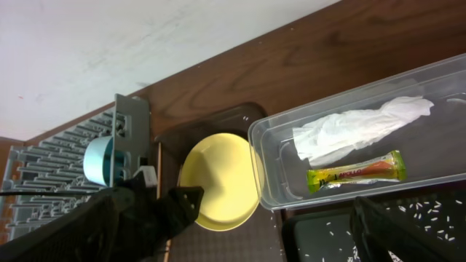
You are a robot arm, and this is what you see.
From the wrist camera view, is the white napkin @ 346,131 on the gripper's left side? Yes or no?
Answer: no
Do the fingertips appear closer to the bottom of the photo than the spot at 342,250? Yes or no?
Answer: No.
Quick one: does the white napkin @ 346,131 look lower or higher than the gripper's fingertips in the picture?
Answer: In the picture, the white napkin @ 346,131 appears higher than the gripper's fingertips.
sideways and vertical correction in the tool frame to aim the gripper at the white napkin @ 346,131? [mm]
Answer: Go 177 mm right and 81 mm down.
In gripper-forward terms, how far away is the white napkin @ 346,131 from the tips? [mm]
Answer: About 259 mm, forward only.
